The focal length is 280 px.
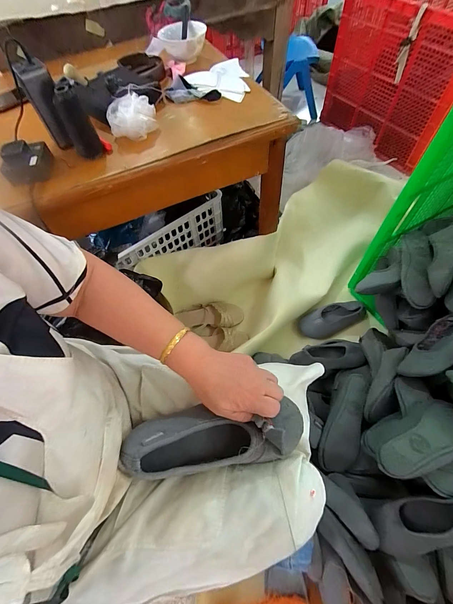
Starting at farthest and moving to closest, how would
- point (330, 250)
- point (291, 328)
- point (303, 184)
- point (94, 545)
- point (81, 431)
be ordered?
1. point (303, 184)
2. point (330, 250)
3. point (291, 328)
4. point (94, 545)
5. point (81, 431)

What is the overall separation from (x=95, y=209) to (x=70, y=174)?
0.250 ft

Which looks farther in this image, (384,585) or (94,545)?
(384,585)

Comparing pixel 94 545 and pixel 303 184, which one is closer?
pixel 94 545

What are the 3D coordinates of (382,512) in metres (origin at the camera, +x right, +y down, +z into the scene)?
(0.330, 0.446, 0.588)

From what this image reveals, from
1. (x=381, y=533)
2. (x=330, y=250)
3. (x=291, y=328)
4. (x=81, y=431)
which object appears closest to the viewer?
(x=81, y=431)

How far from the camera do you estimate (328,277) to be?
0.992 m

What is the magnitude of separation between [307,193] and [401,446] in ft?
3.044

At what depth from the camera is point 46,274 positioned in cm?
29.1

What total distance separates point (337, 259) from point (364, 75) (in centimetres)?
91.7

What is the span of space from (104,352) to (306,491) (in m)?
0.363

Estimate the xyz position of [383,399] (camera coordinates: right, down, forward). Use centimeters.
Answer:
(38.1, 23.7, 67.6)

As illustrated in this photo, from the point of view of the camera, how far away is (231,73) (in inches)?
27.04

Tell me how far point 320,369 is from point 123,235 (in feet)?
2.311

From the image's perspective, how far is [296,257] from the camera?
1.047 meters

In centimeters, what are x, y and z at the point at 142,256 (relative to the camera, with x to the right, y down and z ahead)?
(-27.0, -14.6, 89.1)

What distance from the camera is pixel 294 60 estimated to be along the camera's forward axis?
1.326 m

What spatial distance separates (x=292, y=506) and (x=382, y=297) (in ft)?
2.281

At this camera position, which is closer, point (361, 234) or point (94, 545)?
point (94, 545)

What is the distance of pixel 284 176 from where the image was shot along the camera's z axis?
4.036 feet

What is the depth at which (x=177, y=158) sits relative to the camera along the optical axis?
544 mm

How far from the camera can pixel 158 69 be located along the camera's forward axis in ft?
2.308

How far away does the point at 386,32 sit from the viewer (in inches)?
43.86
